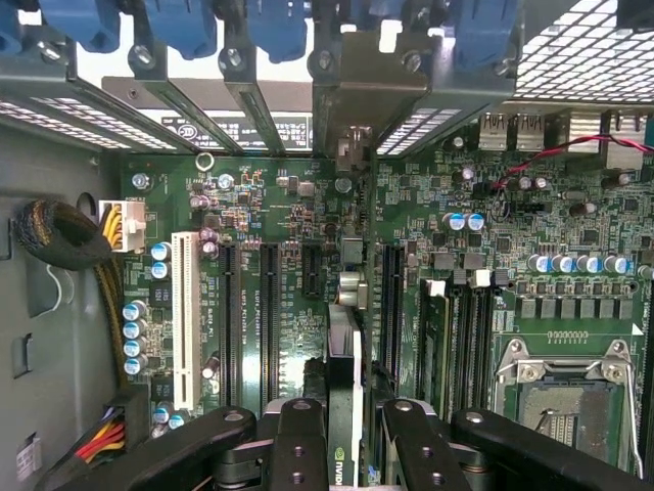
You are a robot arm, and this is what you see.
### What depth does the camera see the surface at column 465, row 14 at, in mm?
Approximately 79 millimetres.

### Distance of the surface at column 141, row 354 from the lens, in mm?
Approximately 201 millimetres.

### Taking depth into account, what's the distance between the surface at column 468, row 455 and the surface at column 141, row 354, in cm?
Approximately 16.7 centimetres.

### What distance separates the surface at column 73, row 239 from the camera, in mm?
Approximately 151 millimetres.

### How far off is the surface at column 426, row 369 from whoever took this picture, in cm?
Approximately 20.9 centimetres.

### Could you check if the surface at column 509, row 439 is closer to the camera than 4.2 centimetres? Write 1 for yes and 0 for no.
0

